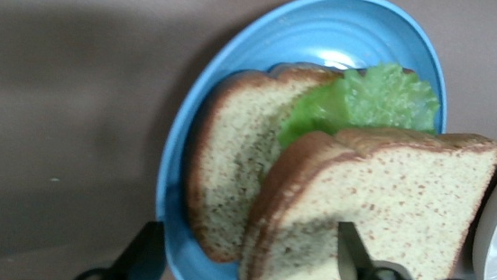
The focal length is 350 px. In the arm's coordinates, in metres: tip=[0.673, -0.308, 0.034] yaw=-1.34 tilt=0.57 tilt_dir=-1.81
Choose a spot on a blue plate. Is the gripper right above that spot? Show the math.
Blue plate: pixel (334, 29)
Spot straight below the gripper: (251, 233)
Offset right in the image ≈ 0.075 m
Offset up in the image ≈ 0.085 m
Image right, in the arm's axes = (cos(yaw), sin(yaw)) = (cos(-1.34), sin(-1.34)) = (0.229, -0.973)
Image up, in the arm's axes = (-sin(yaw), cos(yaw)) = (0.973, 0.229)
Move = offset right × image right + offset up × image up = 0.075 × (0.229, -0.973) + 0.085 × (0.973, 0.229) = (0.100, -0.054) m
Goal = tip + move = (0.673, -0.308) + (0.100, -0.054) = (0.773, -0.362) m
Distance to move = √(0.100² + (-0.054)²) = 0.114 m
Lined up (within 0.02 m)? 0.114 ≥ 0.02, so no
